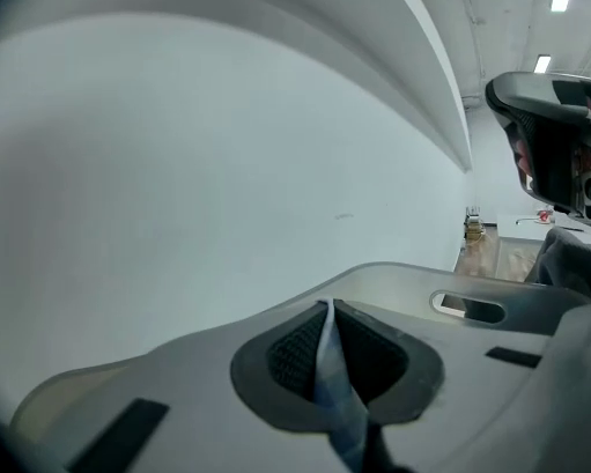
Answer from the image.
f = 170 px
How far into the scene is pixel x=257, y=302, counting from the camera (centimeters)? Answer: 21.9 centimeters.
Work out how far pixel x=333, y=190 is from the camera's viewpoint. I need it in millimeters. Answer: 271 millimeters.
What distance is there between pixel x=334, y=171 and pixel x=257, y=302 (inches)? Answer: 8.8 inches.
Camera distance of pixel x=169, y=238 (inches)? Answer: 6.1 inches.
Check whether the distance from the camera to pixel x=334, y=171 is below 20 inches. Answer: Yes.
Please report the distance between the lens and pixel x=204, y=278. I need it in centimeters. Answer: 17.8 centimeters.
